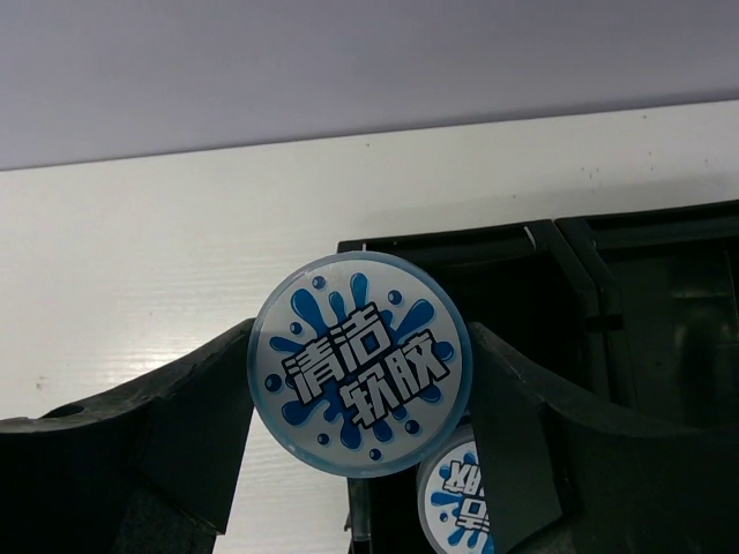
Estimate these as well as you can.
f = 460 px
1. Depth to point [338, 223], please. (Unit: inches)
11.5 in.
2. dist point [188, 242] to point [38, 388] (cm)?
13.8 cm.
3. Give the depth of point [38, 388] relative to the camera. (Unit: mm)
295 mm.
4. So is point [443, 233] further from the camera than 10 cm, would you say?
Yes.
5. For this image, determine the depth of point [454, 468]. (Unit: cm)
20.7 cm.
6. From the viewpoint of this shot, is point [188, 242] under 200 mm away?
No.
